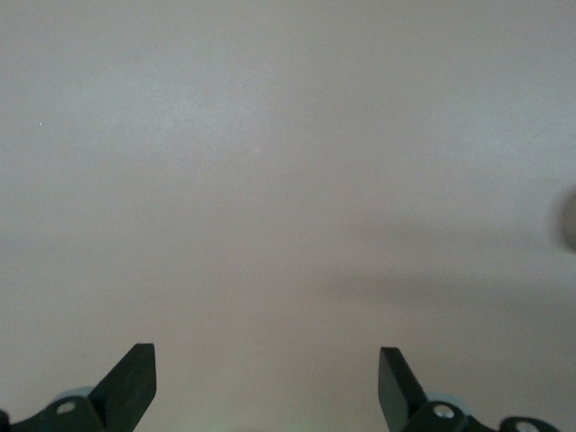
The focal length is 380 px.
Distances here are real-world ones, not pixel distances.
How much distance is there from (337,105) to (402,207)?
193 mm

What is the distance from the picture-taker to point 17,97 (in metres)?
0.61

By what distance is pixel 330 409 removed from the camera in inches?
26.33

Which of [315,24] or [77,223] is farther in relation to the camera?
[77,223]

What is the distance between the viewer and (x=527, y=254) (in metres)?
0.62

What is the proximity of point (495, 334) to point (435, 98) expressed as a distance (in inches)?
16.02

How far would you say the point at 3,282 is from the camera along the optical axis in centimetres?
65.7

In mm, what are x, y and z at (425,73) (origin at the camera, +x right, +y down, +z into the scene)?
(211, -219, 584)

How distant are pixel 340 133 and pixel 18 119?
520 mm

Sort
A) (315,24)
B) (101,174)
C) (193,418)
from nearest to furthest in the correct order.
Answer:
(315,24) < (101,174) < (193,418)

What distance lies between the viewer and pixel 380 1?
57.1 centimetres

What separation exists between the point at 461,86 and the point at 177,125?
448mm

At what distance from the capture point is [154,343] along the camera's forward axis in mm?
664

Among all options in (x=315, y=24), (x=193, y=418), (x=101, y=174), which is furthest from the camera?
(x=193, y=418)

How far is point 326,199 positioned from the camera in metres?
0.62

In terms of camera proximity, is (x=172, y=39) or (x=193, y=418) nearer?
(x=172, y=39)

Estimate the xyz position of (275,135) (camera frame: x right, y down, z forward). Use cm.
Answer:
(-2.0, -12.8, 60.5)

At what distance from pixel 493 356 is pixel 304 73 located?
1.869ft

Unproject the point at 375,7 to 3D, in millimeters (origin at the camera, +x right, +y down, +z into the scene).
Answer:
(131, -313, 573)

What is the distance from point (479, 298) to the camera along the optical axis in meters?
0.63

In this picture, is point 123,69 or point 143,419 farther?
point 143,419

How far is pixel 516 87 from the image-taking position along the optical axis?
582 mm

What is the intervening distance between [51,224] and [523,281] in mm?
798
